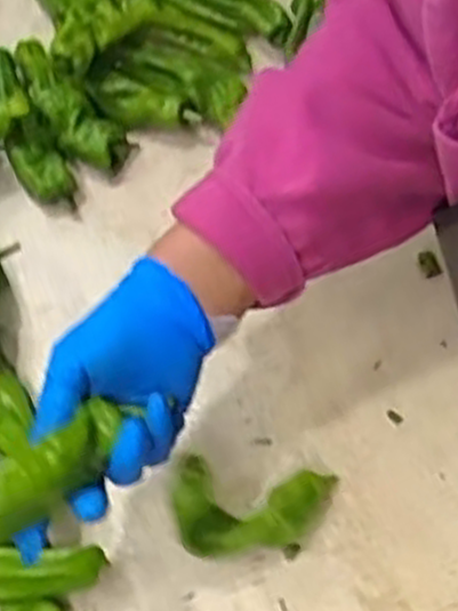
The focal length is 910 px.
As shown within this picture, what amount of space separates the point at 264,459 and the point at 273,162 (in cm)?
22.9

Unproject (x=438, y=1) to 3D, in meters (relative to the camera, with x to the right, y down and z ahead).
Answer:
(0.081, -0.118, 0.370)

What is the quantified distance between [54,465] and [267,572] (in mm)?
215

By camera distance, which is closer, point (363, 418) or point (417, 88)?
point (417, 88)

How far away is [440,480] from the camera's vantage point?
0.623 metres

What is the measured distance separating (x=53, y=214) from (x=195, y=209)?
23.8 centimetres

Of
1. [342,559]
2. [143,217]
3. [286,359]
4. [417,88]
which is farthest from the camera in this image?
[143,217]

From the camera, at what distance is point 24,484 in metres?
0.447

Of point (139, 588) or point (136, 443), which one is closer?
point (136, 443)

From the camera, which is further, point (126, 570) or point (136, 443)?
point (126, 570)

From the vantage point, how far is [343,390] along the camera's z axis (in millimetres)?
657

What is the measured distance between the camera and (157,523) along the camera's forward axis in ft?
2.020

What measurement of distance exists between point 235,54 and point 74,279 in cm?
22.3

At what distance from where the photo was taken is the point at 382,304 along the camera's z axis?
26.68 inches

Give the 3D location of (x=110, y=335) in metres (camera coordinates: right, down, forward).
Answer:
(-0.064, 0.016, 0.489)

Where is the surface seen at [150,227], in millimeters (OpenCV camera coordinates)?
(-64, -62, 737)

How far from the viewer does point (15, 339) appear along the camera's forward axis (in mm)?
695

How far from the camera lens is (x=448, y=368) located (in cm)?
65.3

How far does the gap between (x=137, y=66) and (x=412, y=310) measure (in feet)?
0.921

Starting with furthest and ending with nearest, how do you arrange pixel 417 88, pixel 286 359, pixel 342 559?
pixel 286 359 → pixel 342 559 → pixel 417 88

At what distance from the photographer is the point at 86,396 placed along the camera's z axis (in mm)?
484

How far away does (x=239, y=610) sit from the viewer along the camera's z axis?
59.5 centimetres

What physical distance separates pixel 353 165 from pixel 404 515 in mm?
255
